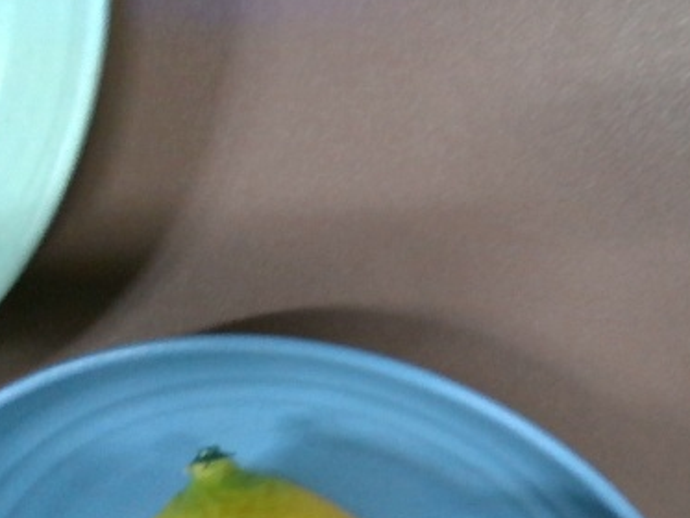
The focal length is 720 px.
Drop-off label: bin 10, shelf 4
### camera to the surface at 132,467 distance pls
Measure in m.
That's 0.152 metres.

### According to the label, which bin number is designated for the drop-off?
The designated bin is number 10.

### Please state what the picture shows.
The picture shows a yellow and green fruit-like object on a blue plate, with part of a pale green object nearby on a brown surface.

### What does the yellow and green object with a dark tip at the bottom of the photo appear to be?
It appears to be a piece of fruit, possibly a lemon.

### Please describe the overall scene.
A brown surface fills most of the view, with a blue plate partly visible at the bottom. A yellow and green fruit-like object with a dark tip rests on the plate. The curved edge of a pale green object, likely another dish, appears at the upper left.

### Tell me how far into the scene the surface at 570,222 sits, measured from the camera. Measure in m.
Roughly 0.142 metres.

